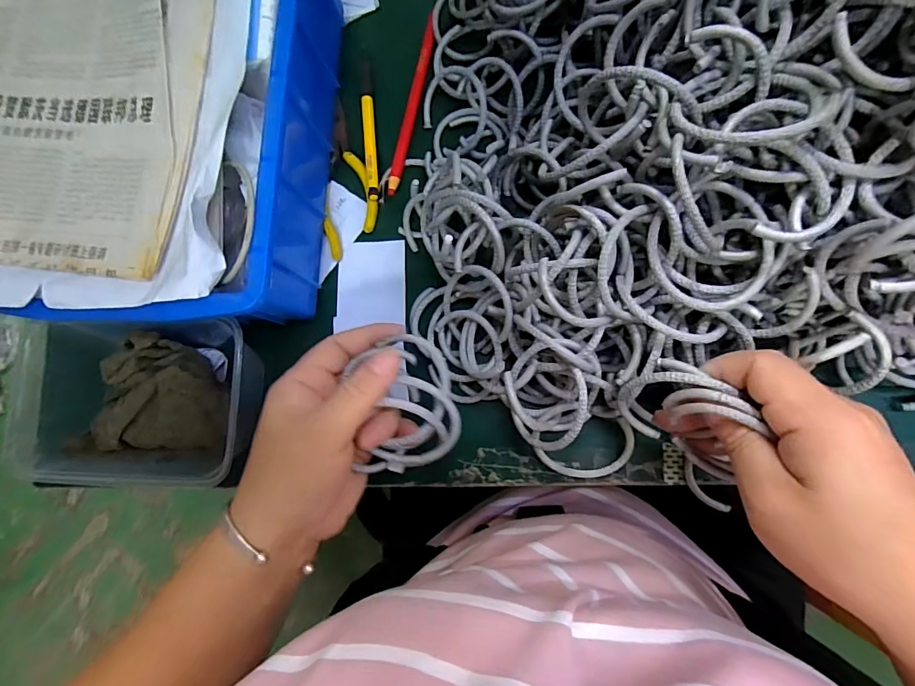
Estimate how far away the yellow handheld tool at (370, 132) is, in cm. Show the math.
Edge pixels: (365, 59), (372, 188)
Physical span across the view ≈ 10.1 cm
Span in pixels = √((372 − 365)² + (188 − 59)²) = 129 px
Focal length ≈ 430 px
Distance = focal length × physical span / span in pixels = 430 × 10.1 / 129 = 33.7 cm
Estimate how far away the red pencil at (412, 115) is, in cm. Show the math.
Edge pixels: (433, 12), (388, 196)
Physical span across the view ≈ 14.9 cm
Span in pixels = √((433 − 388)² + (196 − 12)²) = 189 px
Distance = focal length × physical span / span in pixels = 430 × 14.9 / 189 = 33.9 cm
